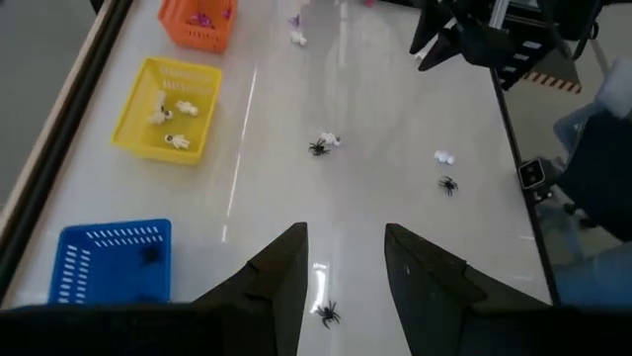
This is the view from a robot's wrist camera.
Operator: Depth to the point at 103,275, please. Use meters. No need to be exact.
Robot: around 0.38 meters
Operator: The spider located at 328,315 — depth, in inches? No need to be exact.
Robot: around 16 inches
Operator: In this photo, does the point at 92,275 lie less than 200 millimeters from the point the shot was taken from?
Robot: no
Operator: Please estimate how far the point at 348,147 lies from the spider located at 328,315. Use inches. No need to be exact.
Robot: around 10 inches
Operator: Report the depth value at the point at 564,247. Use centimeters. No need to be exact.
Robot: around 153 centimeters
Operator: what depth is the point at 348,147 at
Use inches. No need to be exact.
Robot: around 21 inches
